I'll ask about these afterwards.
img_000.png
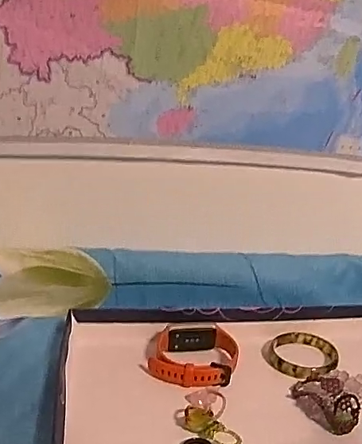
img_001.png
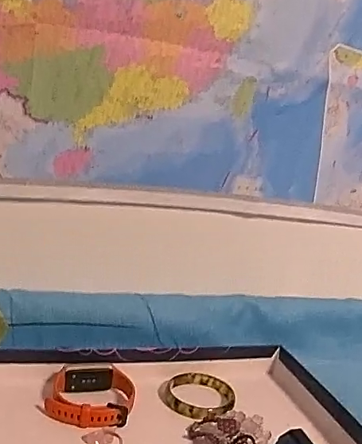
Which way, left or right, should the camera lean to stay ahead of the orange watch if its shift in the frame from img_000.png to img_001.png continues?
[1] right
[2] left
2
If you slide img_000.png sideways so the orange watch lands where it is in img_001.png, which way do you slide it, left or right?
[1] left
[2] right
1
